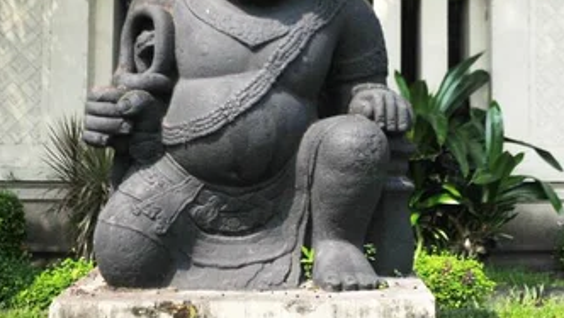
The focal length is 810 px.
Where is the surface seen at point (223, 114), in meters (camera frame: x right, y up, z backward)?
(-0.24, 0.18, -3.34)

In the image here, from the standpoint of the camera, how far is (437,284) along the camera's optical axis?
583 cm

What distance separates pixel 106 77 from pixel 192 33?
15.9ft

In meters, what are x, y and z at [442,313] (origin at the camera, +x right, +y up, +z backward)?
(1.10, -1.06, -5.66)

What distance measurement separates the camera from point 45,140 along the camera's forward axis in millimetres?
7801

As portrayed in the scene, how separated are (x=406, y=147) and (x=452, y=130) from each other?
361 cm

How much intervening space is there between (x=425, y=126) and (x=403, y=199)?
3.44 m

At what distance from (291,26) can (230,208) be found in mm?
830

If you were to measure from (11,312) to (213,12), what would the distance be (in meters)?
3.43

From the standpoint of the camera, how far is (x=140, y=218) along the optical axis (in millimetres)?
3378

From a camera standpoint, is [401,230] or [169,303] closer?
[169,303]

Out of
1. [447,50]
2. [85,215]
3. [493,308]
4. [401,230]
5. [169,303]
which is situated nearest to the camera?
[169,303]

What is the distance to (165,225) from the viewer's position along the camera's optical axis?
11.2 ft

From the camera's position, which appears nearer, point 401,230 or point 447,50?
point 401,230

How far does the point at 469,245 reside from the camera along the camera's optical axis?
23.7 feet

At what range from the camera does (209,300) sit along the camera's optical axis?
126 inches

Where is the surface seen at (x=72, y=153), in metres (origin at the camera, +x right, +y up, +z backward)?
(-1.91, 0.05, -7.28)

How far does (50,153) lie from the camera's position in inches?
302

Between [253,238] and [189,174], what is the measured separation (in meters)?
0.40

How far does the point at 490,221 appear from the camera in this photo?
23.7 ft

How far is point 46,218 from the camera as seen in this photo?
309 inches

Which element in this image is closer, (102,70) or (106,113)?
(106,113)

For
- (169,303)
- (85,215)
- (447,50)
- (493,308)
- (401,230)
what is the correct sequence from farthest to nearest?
(447,50) > (85,215) > (493,308) > (401,230) > (169,303)
